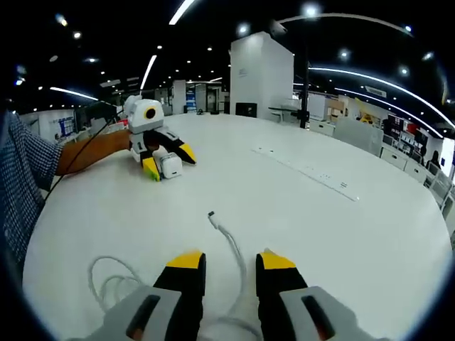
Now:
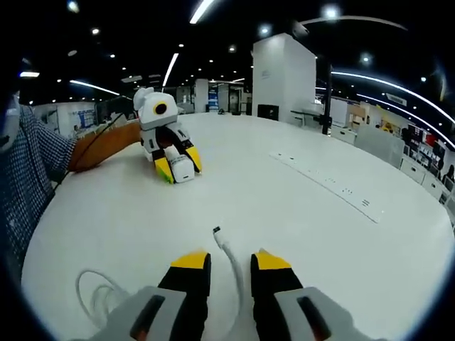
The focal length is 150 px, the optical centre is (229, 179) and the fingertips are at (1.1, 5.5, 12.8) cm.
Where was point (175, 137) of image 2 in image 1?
[164, 138]
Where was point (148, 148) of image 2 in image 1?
[136, 150]
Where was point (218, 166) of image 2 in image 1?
[204, 163]
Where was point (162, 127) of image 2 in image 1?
[151, 131]
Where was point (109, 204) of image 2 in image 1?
[102, 205]
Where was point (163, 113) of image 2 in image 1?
[153, 117]
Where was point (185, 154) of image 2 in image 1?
[174, 152]
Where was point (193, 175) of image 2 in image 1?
[181, 172]
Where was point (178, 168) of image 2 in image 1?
[167, 164]
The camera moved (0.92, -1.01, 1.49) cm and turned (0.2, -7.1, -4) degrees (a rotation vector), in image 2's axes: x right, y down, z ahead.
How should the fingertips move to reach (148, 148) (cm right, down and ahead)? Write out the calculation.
Match in image 1: (136, 150)
Lens distortion: too large to triangulate
Depth by eye ≈ 24.7 cm
Right of the camera ≈ -15.2 cm
Down from the camera ≈ -5.8 cm
Offset = (right, down, depth) - fingertips = (-15.2, -5.8, 24.7) - (1.1, 5.5, 12.8) = (-16.3, -11.3, 11.9) cm
Would closing now pinch that exact spot? no
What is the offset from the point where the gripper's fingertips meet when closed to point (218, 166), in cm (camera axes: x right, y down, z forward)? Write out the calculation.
Match in image 1: (204, 163)
Lens distortion: small
Without the rotation = (204, 163) rotated by (-0.2, 7.1, 4) degrees = (224, 163)
Disparity in x = 224 - 218 = 6 px, too small to triangulate
Depth by eye ≈ 30.1 cm
Right of the camera = (x - centre x) * depth / focal length = (218 - 229) * 30.1 / 150 = -2.2 cm
Down from the camera = (y - centre y) * depth / focal length = (166 - 179) * 30.1 / 150 = -2.6 cm
Offset = (right, down, depth) - fingertips = (-2.2, -2.6, 30.1) - (1.1, 5.5, 12.8) = (-3.3, -8.1, 17.3) cm
Would closing now pinch that exact spot? no
